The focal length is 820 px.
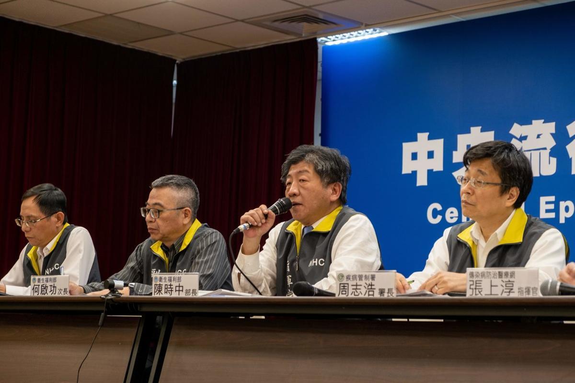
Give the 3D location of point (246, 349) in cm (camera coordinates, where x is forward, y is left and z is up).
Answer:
(191, 10, -37)

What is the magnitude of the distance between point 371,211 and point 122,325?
311 cm

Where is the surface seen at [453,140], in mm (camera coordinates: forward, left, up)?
(4742, -961, 299)

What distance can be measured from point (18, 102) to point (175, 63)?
133 cm

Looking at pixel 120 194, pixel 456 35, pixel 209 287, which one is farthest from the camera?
pixel 120 194

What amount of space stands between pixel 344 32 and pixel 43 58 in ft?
6.61

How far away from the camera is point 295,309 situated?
1765 millimetres

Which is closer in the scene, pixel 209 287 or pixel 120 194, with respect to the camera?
pixel 209 287

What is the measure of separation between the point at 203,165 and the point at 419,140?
1.82 m

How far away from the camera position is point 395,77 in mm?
5094

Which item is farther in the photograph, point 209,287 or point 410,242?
point 410,242

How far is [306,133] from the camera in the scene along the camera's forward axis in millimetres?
5473

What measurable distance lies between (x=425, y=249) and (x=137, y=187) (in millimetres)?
2290

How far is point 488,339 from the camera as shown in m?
1.58

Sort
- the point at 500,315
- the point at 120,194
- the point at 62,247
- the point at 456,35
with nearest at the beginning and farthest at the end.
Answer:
the point at 500,315
the point at 62,247
the point at 456,35
the point at 120,194

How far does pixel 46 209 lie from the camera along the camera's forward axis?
353 centimetres

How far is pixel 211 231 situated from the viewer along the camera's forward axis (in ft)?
9.82

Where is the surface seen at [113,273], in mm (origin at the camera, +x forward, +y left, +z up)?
(5848, 1244, -585)

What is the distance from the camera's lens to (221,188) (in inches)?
232

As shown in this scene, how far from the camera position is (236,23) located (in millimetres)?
5191

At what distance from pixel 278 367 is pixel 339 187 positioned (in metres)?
1.02

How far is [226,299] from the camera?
73.6 inches

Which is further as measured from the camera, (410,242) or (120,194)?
(120,194)
